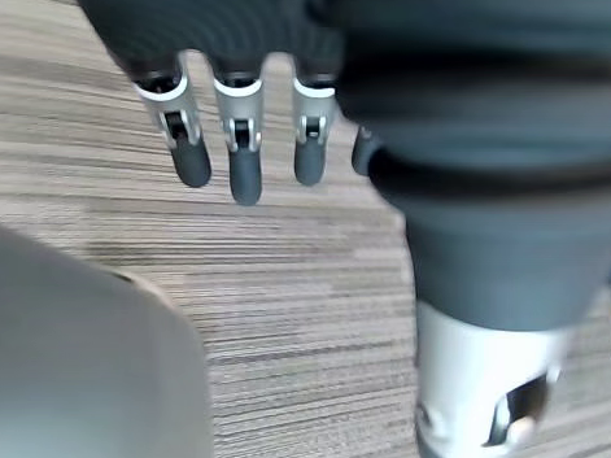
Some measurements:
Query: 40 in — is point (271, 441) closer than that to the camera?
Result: Yes
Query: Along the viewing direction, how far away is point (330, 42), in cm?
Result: About 6.3 cm
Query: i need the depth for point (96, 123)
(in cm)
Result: About 58.4 cm
